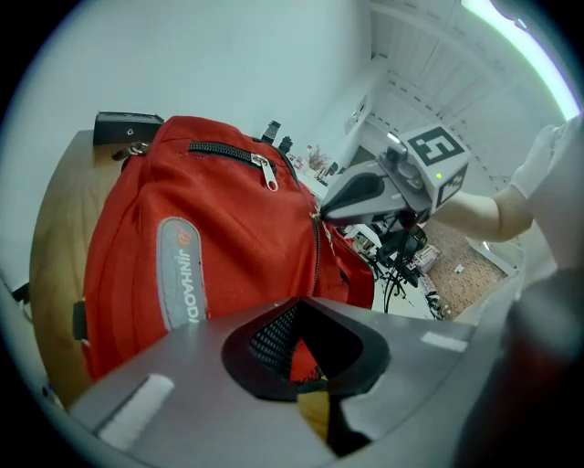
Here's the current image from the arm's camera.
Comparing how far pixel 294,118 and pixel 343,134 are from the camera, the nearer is pixel 294,118.
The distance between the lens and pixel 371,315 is 66 mm.
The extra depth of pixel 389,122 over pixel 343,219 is 2266 mm.
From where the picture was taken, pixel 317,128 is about 1470 mm away.
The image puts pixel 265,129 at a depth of 918 mm.
